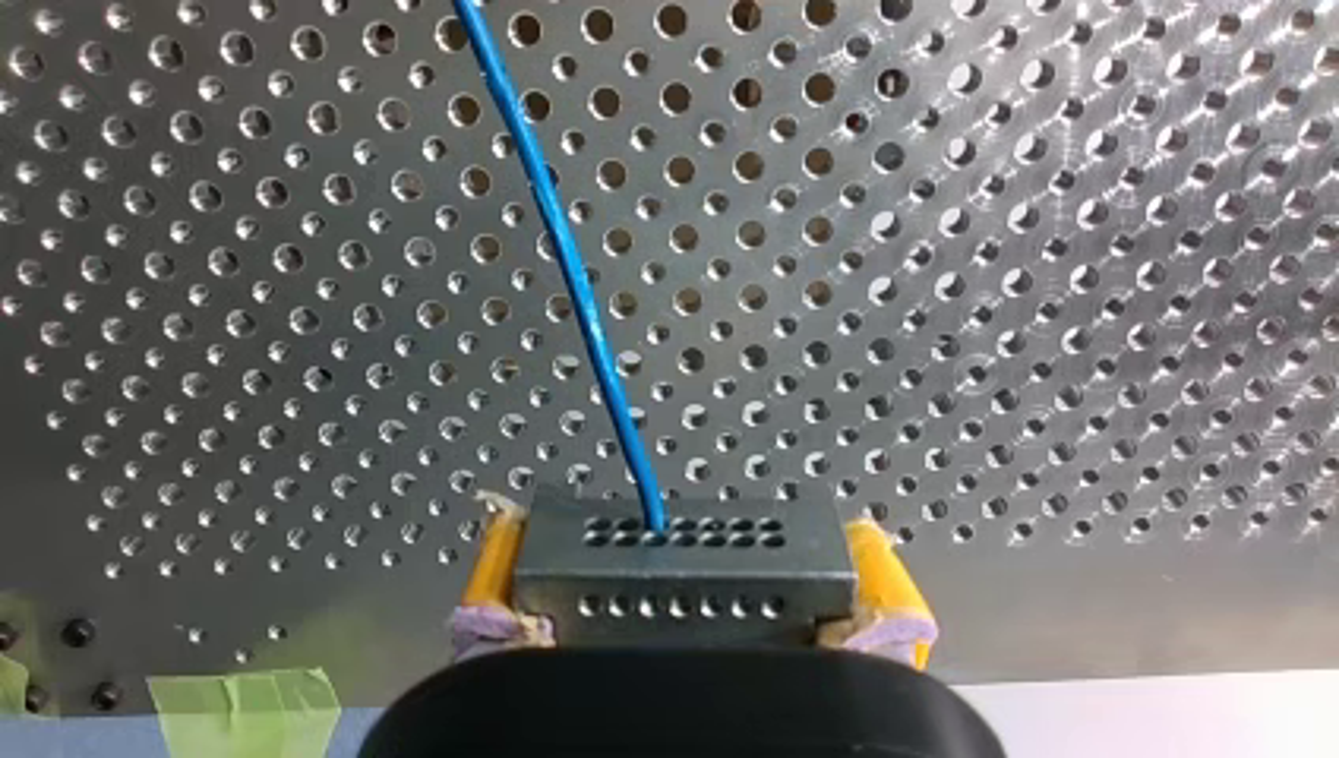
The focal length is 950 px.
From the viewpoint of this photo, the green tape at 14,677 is 359 mm away.
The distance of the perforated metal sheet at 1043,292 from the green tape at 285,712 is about 314 mm.
